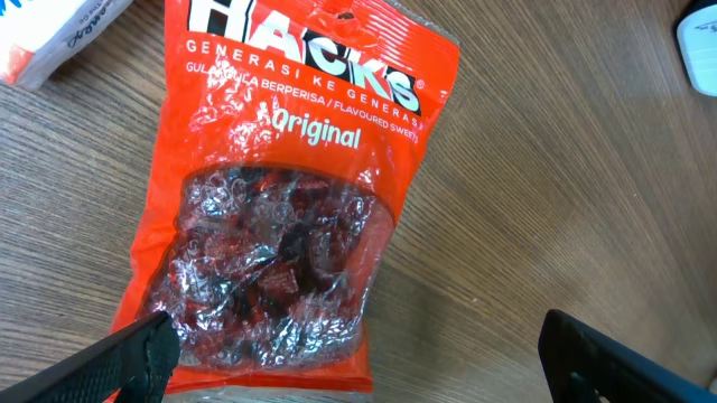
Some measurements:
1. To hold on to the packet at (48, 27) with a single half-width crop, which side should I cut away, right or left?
Right.
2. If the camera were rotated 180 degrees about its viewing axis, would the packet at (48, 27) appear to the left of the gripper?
No.
